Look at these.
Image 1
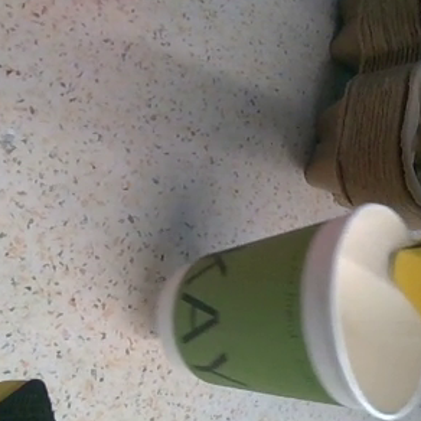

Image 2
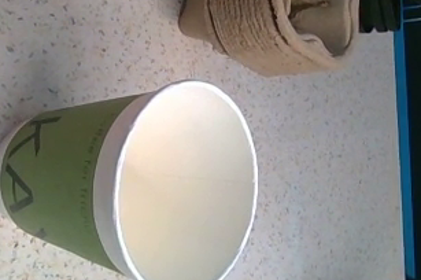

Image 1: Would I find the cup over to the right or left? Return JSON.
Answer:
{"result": "right"}
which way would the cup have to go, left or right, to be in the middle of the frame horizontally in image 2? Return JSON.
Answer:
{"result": "right"}
